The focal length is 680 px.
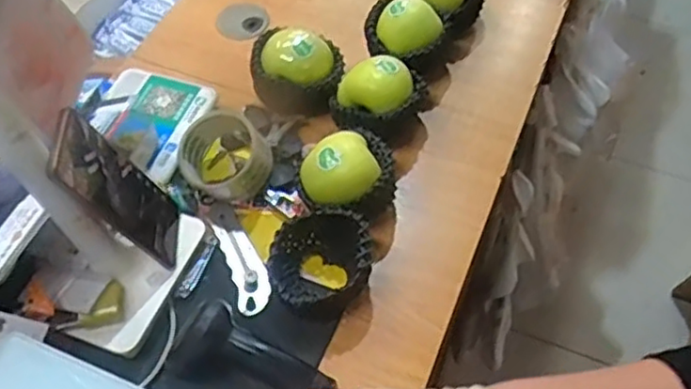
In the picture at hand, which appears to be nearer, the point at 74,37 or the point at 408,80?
the point at 74,37

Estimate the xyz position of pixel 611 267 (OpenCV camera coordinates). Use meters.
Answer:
(0.670, 0.183, 1.719)

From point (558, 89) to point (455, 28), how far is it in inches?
10.91

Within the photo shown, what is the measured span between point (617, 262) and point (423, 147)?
115.8 cm

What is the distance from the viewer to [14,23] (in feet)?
1.575

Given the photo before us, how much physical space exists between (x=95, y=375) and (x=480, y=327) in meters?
0.682

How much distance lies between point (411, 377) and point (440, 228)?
157mm

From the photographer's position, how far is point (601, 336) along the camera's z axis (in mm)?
1622

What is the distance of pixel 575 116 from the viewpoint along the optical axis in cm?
104.1

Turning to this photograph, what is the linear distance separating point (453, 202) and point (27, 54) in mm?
421

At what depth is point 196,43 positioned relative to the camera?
85.9cm

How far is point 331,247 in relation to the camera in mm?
675

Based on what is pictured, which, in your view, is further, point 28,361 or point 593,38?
point 593,38

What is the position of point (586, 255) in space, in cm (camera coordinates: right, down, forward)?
(60.0, 15.1, 170.2)

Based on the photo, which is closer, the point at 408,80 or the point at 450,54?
the point at 408,80

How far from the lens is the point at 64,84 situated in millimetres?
549

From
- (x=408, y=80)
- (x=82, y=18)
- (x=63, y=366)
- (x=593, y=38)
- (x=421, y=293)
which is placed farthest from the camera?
(x=593, y=38)

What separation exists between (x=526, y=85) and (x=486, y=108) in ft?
0.209

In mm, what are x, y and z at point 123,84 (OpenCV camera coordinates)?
(-249, -124, 761)

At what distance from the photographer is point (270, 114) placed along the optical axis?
0.772 meters

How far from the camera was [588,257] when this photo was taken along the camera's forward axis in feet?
5.573

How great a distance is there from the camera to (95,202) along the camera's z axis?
1.831ft

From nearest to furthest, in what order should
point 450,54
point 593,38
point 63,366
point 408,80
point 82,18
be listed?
point 63,366 → point 408,80 → point 450,54 → point 82,18 → point 593,38
